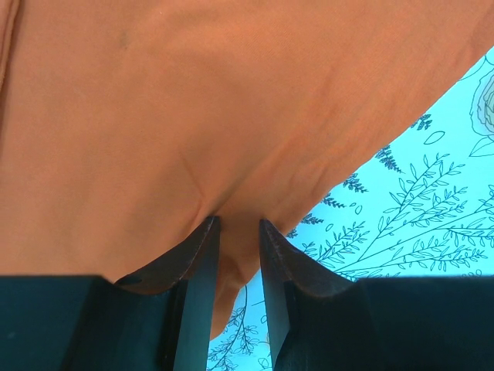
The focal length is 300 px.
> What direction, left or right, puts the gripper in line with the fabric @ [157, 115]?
Left.
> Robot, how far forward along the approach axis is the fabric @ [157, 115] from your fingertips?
Approx. 22 millimetres.
